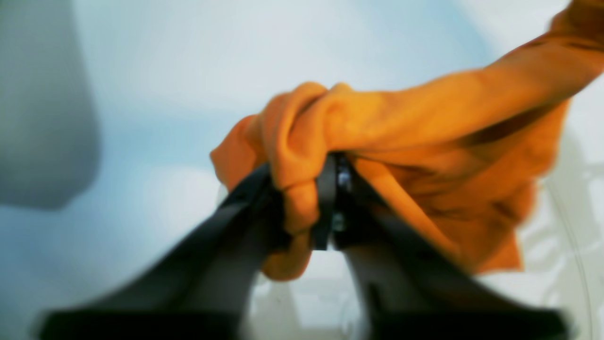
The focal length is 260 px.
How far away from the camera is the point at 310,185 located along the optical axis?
9.4 cm

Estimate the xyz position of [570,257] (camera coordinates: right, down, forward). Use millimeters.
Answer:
(260, 84, 248)

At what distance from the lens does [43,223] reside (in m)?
0.237

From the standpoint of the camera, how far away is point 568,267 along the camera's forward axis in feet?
0.809

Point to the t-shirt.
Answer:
[424, 122]

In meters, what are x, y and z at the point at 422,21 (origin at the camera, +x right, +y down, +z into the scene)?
(0.132, -0.173, 0.292)

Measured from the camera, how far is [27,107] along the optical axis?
258mm

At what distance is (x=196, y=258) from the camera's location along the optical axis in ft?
0.197

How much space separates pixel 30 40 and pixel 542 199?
1.861 ft

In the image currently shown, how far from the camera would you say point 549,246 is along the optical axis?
25.0 centimetres

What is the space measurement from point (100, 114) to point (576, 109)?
20.05 inches

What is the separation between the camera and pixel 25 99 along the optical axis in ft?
0.849

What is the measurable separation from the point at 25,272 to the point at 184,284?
0.298 metres

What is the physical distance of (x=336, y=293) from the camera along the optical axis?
0.798 ft

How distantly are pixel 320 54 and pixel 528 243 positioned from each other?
28.8 cm
